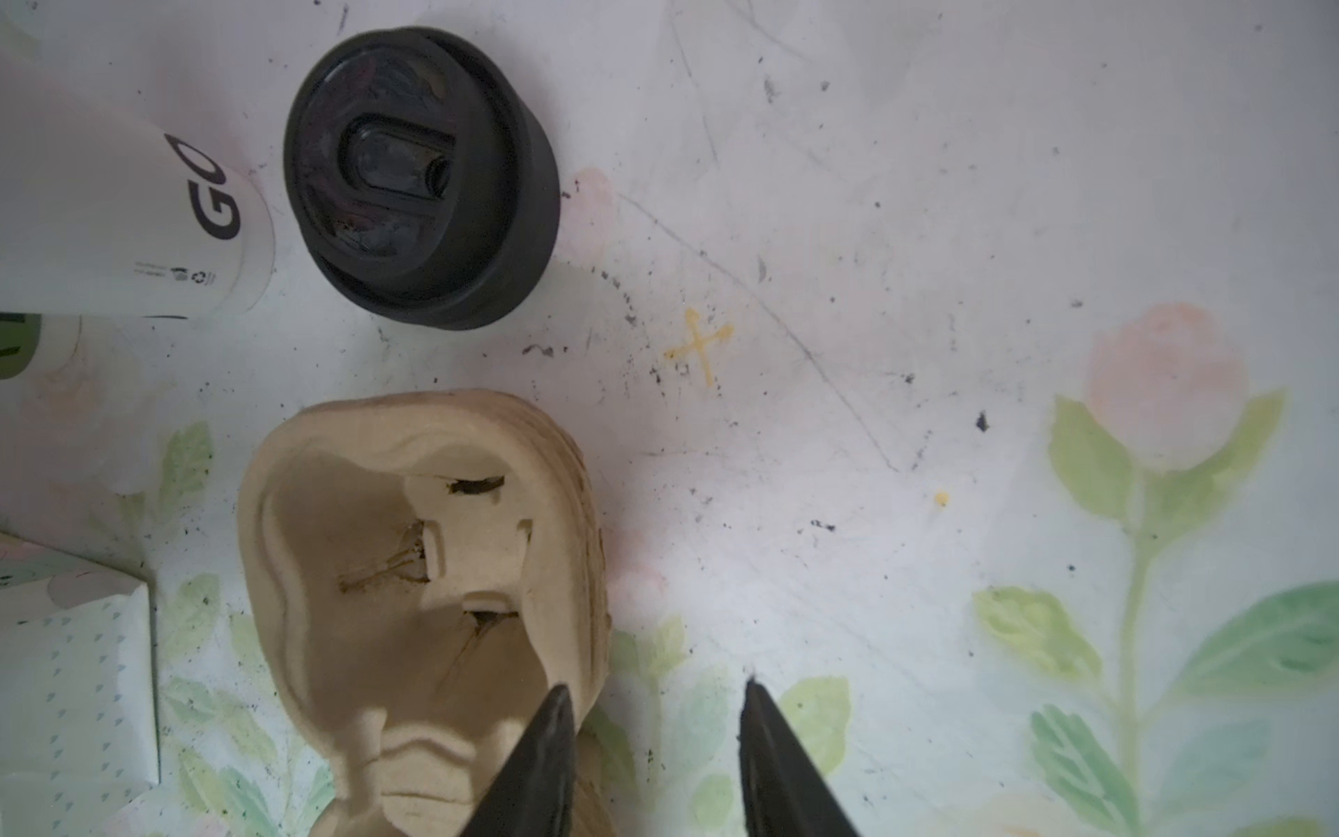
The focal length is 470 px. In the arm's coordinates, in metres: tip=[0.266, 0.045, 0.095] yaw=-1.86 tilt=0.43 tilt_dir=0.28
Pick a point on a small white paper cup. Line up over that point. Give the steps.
Small white paper cup: at (109, 203)
Where the gripper would land: (706, 560)
Offset right in the picture ≈ -0.186 m
Offset up in the picture ≈ 0.117 m
Picture right, in the arm's axes = (cos(yaw), sin(yaw)) = (cos(-1.86), sin(-1.86)) = (-0.285, -0.958)
Picture up, in the arm's axes = (-sin(yaw), cos(yaw)) = (0.958, -0.285)
Move = offset right * picture right + offset up * picture up = -0.186 * (-0.285, -0.958) + 0.117 * (0.958, -0.285) = (0.165, 0.145) m
Target = tip + move = (0.266, 0.045) + (0.165, 0.145) = (0.431, 0.190) m
Length of the move = sqrt(0.165^2 + 0.145^2) = 0.220 m
Lined up before moving (within 0.02 m)? 0.220 >= 0.02, so no
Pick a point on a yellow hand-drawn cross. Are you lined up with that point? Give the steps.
Yellow hand-drawn cross: at (699, 347)
Where the gripper would land: (706, 560)
Offset right in the picture ≈ -0.002 m
Offset up in the picture ≈ 0.073 m
Picture right, in the arm's axes = (cos(yaw), sin(yaw)) = (cos(-1.86), sin(-1.86)) = (-0.285, -0.958)
Picture up, in the arm's axes = (-sin(yaw), cos(yaw)) = (0.958, -0.285)
Move = offset right * picture right + offset up * picture up = -0.002 * (-0.285, -0.958) + 0.073 * (0.958, -0.285) = (0.071, -0.019) m
Target = tip + move = (0.266, 0.045) + (0.071, -0.019) = (0.337, 0.026) m
Length of the move = sqrt(0.071^2 + (-0.019)^2) = 0.073 m
Lined up (within 0.02 m)? 0.073 >= 0.02, so no
